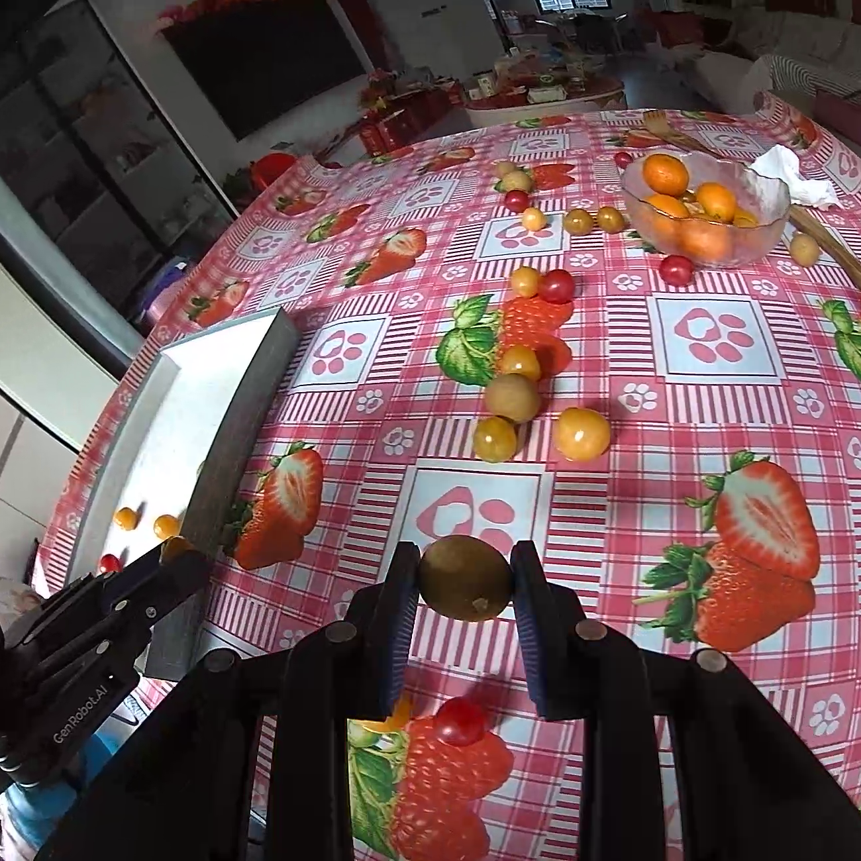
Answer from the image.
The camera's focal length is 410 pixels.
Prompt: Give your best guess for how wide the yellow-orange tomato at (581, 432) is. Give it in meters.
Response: 0.025 meters

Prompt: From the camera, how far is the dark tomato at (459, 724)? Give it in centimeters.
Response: 12.8 centimeters

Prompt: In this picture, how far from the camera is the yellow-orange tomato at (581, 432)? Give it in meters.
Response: 0.167 meters

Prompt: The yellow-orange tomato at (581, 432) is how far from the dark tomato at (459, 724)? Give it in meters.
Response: 0.128 meters

